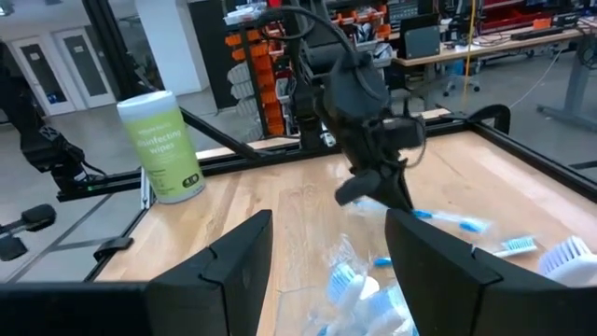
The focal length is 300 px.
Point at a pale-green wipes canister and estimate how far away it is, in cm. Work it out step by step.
Position in the image: (150, 113)
Endpoints: (143, 94), (181, 200)
Size in pixels = √((181 − 143)² + (200 − 94)²) = 113 px
Physical size ≈ 21.6 cm
Depth = focal length × physical size / size in pixels = 300 × 21.6 / 113 = 57.3 cm
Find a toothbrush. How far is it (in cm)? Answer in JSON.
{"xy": [569, 261], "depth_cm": 13.4}
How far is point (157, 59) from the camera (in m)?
5.042
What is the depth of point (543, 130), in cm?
237.9
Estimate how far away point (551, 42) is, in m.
1.974
